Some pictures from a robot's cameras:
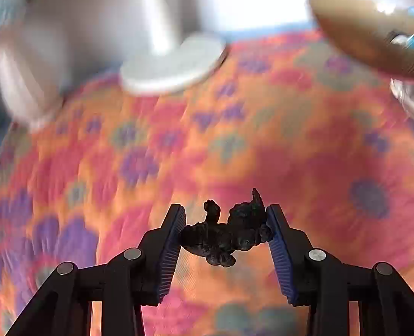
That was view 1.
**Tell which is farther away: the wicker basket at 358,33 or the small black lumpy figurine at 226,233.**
Out of the wicker basket at 358,33 and the small black lumpy figurine at 226,233, the one further from the camera is the wicker basket.

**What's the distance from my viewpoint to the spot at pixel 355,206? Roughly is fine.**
The spot at pixel 355,206 is at a depth of 139 millimetres.

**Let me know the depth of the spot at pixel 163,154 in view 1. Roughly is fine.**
The depth of the spot at pixel 163,154 in view 1 is 204 millimetres.

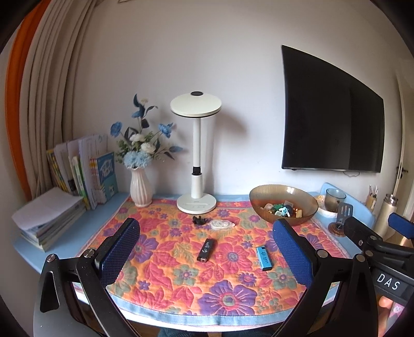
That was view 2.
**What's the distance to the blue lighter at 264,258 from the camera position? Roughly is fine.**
In camera coordinates, the blue lighter at 264,258 has a depth of 333 millimetres.

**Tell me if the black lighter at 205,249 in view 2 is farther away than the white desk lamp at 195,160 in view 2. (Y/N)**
N

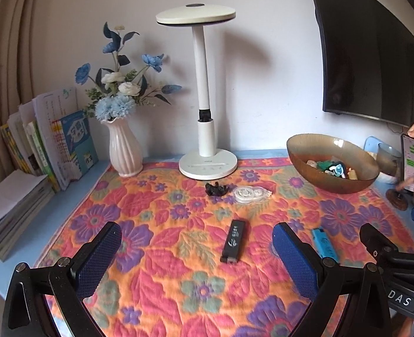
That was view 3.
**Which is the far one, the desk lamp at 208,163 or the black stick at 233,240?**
Of the two, the desk lamp at 208,163 and the black stick at 233,240, the farther is the desk lamp.

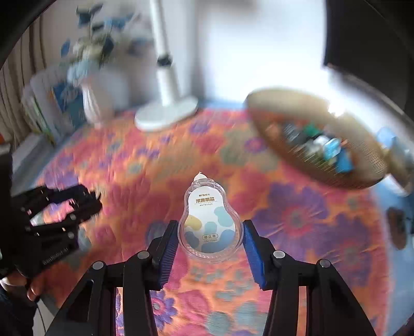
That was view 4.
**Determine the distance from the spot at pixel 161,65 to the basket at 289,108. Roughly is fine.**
The Euclidean distance from the spot at pixel 161,65 to the basket at 289,108 measures 308 millimetres.

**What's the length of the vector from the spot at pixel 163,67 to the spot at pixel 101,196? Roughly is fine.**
A straight line from the spot at pixel 163,67 to the spot at pixel 101,196 would be 305 millimetres long.

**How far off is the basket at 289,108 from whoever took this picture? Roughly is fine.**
As far as I can tell, the basket at 289,108 is 291 millimetres from the camera.

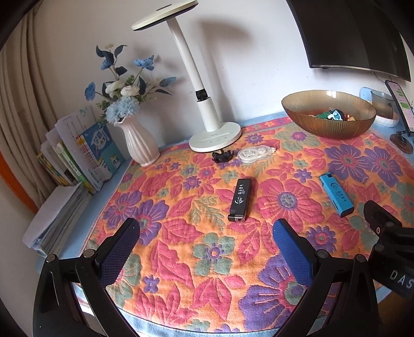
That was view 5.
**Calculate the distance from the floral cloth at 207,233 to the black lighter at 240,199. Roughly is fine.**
Measured in 3D, the distance from the floral cloth at 207,233 to the black lighter at 240,199 is 70 millimetres.

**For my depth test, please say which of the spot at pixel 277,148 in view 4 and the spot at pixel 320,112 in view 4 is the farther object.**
Comparing how far the spot at pixel 277,148 in view 4 and the spot at pixel 320,112 in view 4 are from the camera, the farther is the spot at pixel 320,112 in view 4.

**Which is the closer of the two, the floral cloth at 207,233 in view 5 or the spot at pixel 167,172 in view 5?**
Between the floral cloth at 207,233 in view 5 and the spot at pixel 167,172 in view 5, the lens is nearest to the floral cloth at 207,233 in view 5.

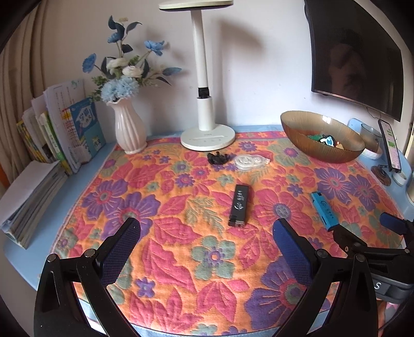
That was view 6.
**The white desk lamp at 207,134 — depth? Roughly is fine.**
Measured from the camera, the white desk lamp at 207,134 is 445 millimetres away.

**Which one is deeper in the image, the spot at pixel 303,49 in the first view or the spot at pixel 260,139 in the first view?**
From the camera's viewpoint, the farther of the spot at pixel 260,139 in the first view and the spot at pixel 303,49 in the first view is the spot at pixel 303,49 in the first view.

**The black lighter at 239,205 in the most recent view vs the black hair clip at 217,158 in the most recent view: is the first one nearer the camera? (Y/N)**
Y

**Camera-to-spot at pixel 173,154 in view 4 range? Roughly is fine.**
The camera's distance to the spot at pixel 173,154 in view 4 comes out to 255 millimetres.

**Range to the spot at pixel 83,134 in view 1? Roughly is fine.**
Relative to the camera, the spot at pixel 83,134 in view 1 sits at a depth of 244 millimetres.

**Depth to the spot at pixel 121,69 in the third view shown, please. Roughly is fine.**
The distance between the lens and the spot at pixel 121,69 in the third view shown is 453 millimetres.

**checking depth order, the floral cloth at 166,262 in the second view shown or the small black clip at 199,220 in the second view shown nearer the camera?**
Comparing how far the floral cloth at 166,262 in the second view shown and the small black clip at 199,220 in the second view shown are from the camera, the nearer is the floral cloth.

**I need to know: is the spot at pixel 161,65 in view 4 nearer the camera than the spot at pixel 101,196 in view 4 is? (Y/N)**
N

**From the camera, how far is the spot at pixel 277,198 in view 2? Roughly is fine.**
The spot at pixel 277,198 in view 2 is at a depth of 627 millimetres.

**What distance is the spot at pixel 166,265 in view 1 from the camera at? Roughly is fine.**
The camera is separated from the spot at pixel 166,265 in view 1 by 83 millimetres.

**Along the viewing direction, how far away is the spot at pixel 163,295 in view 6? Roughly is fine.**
As far as I can tell, the spot at pixel 163,295 in view 6 is 142 millimetres from the camera.

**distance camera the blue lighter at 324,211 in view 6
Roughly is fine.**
The blue lighter at 324,211 in view 6 lies at roughly 199 millimetres from the camera.

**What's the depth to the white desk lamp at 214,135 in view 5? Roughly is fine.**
As far as I can tell, the white desk lamp at 214,135 in view 5 is 454 millimetres from the camera.

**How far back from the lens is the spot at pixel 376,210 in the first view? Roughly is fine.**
The distance from the camera to the spot at pixel 376,210 in the first view is 132 millimetres.

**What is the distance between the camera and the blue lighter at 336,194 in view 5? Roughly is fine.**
The z-distance from the camera to the blue lighter at 336,194 in view 5 is 168 millimetres.

